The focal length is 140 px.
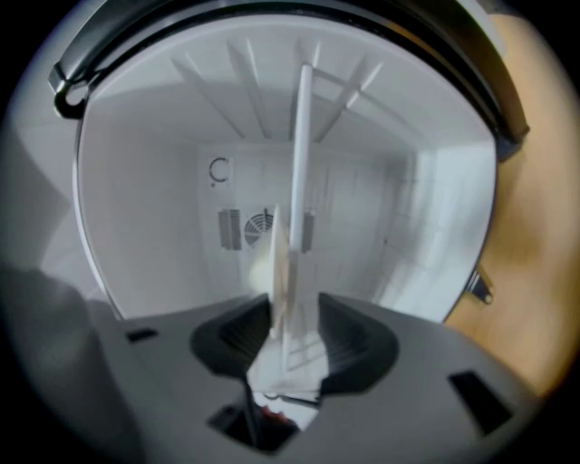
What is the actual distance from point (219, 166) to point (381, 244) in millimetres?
352

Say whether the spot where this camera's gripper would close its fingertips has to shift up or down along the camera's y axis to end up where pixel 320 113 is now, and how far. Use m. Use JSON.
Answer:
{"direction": "up", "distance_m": 0.171}

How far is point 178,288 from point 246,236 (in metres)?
0.152

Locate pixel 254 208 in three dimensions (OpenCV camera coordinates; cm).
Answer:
(-7.0, -3.7, 24.8)

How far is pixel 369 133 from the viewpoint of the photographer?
13.8 cm

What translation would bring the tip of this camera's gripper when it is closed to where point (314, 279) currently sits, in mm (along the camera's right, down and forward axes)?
(59, 63, 192)

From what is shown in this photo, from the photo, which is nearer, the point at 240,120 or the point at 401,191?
the point at 240,120

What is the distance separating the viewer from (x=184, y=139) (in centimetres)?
15.5

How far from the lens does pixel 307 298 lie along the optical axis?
1.005 ft

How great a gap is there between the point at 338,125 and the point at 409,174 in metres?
0.150

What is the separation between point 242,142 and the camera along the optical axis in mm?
207

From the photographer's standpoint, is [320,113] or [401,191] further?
[401,191]

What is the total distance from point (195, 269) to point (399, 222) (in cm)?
39.0

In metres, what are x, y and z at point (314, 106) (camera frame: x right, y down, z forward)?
(0.021, -0.114, 0.101)

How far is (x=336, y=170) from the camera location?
231mm

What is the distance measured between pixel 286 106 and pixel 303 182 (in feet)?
0.309

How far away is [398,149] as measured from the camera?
6.30 inches

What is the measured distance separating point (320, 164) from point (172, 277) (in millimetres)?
308

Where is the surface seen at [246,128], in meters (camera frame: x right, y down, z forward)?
(-0.060, -0.133, 0.152)

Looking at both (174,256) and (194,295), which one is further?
(194,295)

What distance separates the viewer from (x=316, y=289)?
306 mm

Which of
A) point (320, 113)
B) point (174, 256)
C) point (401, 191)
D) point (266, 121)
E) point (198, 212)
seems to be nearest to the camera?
point (320, 113)

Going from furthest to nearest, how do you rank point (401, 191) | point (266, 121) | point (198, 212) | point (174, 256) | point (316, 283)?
point (316, 283)
point (198, 212)
point (401, 191)
point (174, 256)
point (266, 121)

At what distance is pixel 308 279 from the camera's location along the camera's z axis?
29.7cm

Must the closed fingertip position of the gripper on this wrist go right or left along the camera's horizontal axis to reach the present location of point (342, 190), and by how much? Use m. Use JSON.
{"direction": "right", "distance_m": 0.101}

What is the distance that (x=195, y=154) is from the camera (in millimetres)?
200

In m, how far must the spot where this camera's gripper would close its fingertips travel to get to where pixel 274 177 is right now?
0.194
